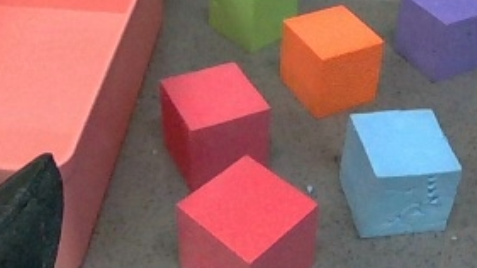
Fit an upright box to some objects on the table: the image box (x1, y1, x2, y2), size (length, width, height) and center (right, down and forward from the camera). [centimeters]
- light blue cube: [340, 109, 462, 237]; [6.5, 6.0, 5.9]; [10.3, 3.0, 45.7] cm

